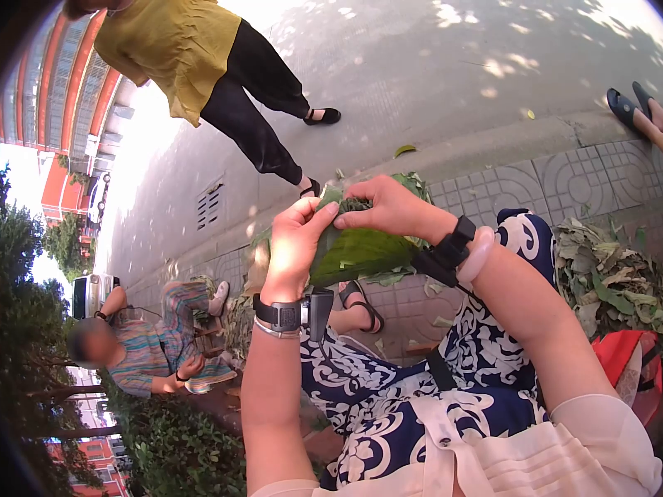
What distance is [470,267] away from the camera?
265 millimetres

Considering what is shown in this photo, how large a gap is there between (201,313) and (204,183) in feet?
3.595

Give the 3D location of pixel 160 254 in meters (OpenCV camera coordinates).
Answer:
(-1.880, 0.048, 2.329)

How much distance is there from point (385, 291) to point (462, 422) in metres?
0.695

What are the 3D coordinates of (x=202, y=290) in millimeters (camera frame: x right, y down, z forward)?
(-691, 212, 1212)

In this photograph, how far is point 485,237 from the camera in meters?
0.257

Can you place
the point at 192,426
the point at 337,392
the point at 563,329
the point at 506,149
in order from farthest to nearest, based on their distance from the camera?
the point at 192,426 → the point at 506,149 → the point at 337,392 → the point at 563,329

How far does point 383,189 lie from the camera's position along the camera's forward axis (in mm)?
300

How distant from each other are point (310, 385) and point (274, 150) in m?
0.807

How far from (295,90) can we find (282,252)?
1033 millimetres

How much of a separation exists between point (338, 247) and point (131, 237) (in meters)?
4.228

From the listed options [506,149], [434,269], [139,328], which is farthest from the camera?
[139,328]

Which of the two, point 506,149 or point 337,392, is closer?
point 337,392

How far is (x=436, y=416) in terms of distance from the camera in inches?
8.37

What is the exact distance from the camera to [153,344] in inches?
38.65

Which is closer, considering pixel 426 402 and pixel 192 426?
pixel 426 402

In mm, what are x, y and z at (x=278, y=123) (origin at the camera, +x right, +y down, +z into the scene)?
(-339, -770, 1419)

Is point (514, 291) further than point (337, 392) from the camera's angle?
No

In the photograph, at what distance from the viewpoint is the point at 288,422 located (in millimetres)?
279

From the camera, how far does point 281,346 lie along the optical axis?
29.3 centimetres

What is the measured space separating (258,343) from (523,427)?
1.025 ft

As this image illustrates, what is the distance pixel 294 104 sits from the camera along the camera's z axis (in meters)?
1.055

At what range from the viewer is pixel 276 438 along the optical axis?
235 millimetres
